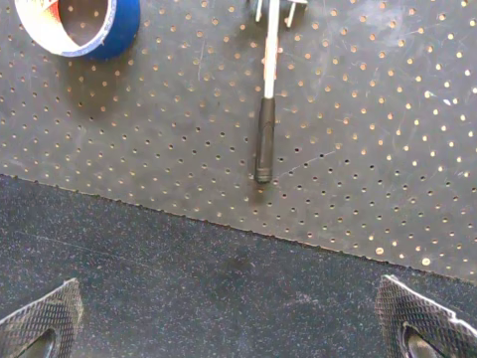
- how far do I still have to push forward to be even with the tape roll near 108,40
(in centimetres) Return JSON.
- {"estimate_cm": 23.7}
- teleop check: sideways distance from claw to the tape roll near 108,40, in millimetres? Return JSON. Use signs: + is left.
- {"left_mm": 112}
